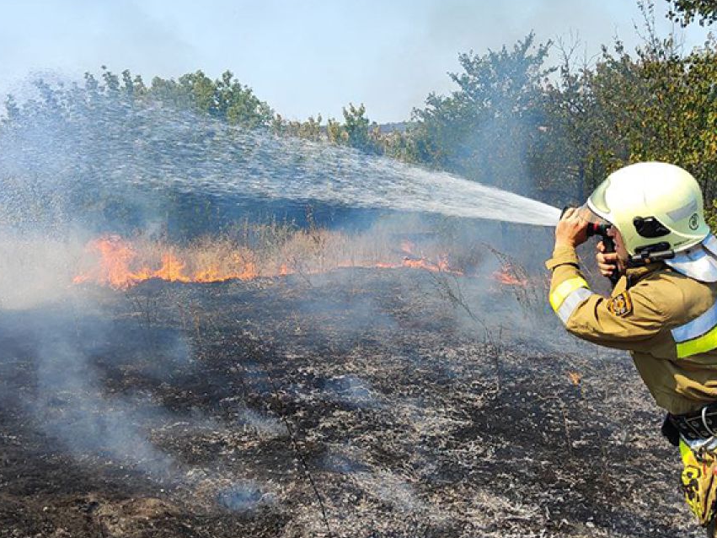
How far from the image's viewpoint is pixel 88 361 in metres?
7.52

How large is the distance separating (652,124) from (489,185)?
5735 millimetres

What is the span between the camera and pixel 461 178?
15.1 m

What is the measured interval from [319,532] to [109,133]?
14.1m

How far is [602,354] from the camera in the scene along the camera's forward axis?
8.02 m

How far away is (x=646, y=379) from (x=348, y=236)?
500 inches

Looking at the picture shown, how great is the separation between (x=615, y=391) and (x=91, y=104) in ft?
47.0

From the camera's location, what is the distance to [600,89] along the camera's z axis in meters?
12.2

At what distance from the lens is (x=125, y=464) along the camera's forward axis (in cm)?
509

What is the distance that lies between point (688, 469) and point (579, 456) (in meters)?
2.47

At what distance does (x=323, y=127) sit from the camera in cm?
1900

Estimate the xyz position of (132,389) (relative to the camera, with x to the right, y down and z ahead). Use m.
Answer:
(-2.17, 1.15, 6.69)

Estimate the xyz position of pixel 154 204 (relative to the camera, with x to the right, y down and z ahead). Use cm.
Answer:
(-473, -151, 1591)

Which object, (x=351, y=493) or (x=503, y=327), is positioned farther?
(x=503, y=327)

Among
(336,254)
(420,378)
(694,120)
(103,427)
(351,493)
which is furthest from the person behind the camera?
(336,254)

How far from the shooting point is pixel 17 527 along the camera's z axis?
13.8 feet

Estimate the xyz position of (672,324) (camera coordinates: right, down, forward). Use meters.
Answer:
(1.23, 0.21, 2.67)

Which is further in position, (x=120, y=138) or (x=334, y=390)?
(x=120, y=138)

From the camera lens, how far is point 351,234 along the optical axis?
52.2 ft

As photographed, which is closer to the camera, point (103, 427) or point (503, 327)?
point (103, 427)

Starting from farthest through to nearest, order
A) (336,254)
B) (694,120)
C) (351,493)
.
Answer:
1. (336,254)
2. (694,120)
3. (351,493)

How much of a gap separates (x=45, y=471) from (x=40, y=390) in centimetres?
184

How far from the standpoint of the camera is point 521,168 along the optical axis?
14.3 m
